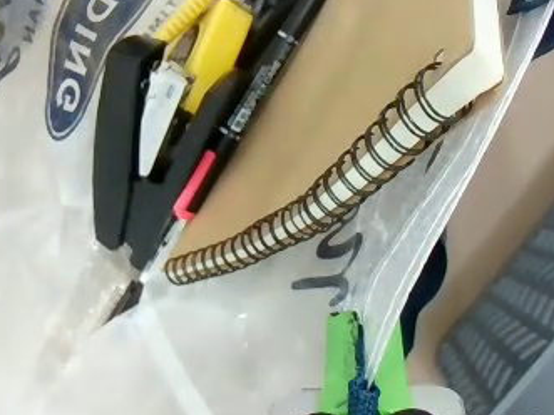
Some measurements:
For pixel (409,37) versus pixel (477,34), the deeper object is pixel (409,37).
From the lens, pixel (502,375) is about 25.9 cm away.
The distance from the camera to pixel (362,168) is 14.7 cm.
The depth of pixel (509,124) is 34.4 cm.
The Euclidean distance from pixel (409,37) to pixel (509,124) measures 22.4 cm.
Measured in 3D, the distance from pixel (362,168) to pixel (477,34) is 4.6 cm.
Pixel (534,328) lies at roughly 26.0 cm from the camera.
